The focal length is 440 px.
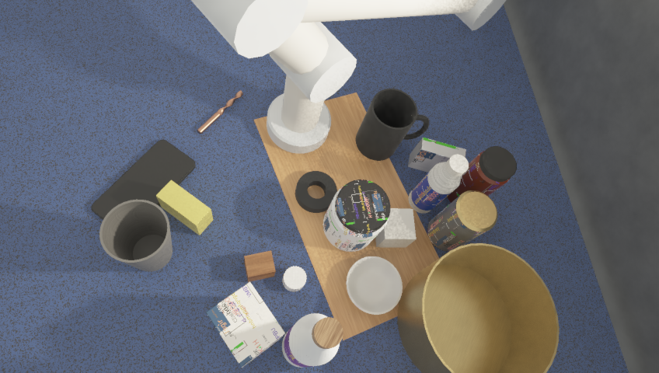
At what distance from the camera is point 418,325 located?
605mm

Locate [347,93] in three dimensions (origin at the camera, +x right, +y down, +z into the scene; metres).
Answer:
(0.035, -0.178, 0.848)

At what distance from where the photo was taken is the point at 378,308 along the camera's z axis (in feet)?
2.241

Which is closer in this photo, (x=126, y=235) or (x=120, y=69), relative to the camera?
(x=126, y=235)

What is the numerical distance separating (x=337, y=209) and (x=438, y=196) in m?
0.177

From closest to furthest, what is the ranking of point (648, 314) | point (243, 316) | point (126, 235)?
point (243, 316) < point (126, 235) < point (648, 314)

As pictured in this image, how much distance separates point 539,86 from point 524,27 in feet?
0.481

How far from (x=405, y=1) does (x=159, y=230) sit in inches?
18.59

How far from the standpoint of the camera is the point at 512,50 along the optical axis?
0.969 meters

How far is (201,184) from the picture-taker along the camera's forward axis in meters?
0.727

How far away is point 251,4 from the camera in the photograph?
366 mm

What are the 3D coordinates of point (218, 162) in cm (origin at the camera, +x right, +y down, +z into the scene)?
(-18.7, -4.1, 74.8)

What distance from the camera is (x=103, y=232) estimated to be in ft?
1.854

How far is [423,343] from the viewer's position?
1.969 feet

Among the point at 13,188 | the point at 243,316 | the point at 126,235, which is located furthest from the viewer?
the point at 13,188

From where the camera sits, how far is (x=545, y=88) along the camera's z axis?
3.056 feet

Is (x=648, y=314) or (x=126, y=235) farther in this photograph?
(x=648, y=314)

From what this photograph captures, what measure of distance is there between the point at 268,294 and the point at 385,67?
501mm

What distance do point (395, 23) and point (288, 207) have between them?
0.478 metres

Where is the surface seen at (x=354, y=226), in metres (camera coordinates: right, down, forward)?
(0.036, 0.057, 0.628)

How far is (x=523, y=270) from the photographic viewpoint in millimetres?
658

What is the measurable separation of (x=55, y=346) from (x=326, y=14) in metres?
0.562

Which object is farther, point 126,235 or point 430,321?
point 430,321
